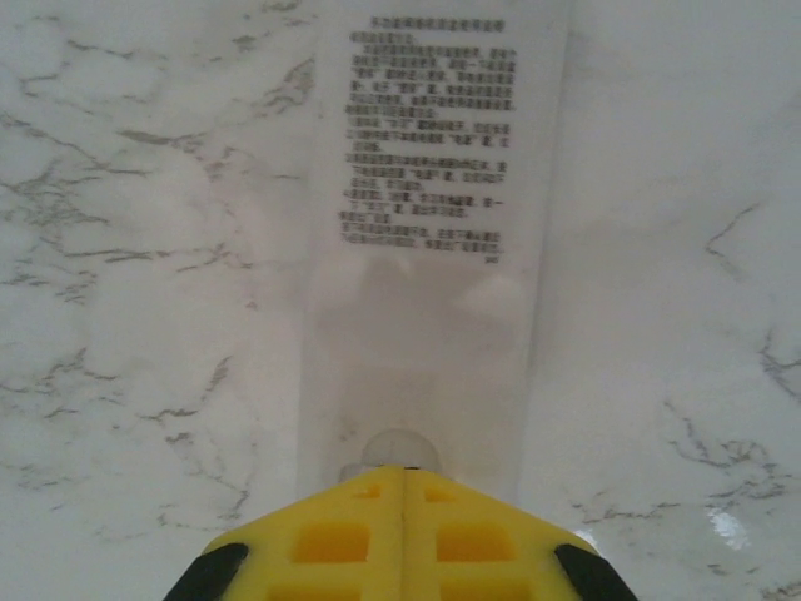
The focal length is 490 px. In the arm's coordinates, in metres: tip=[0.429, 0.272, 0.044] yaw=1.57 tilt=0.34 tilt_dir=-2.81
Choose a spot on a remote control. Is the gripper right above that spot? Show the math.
Remote control: pixel (432, 252)
Where the gripper would land: (408, 476)
Gap right in the picture ≈ 0.005 m
Gap up in the picture ≈ 0.046 m
Picture right, in the arm's axes = (cos(yaw), sin(yaw)) = (cos(1.57), sin(1.57)) = (0.001, 1.000)
Picture up, in the arm's axes = (-sin(yaw), cos(yaw)) = (-1.000, 0.001)
Move = gap right × picture right + gap up × picture up = 0.005 × (0.001, 1.000) + 0.046 × (-1.000, 0.001) = (-0.046, 0.005) m
Target = tip + move = (0.429, 0.272) + (-0.046, 0.005) = (0.383, 0.277) m
Distance to move = √((-0.046)² + 0.005²) = 0.046 m
Lined up (within 0.02 m)? 0.046 ≥ 0.02, so no
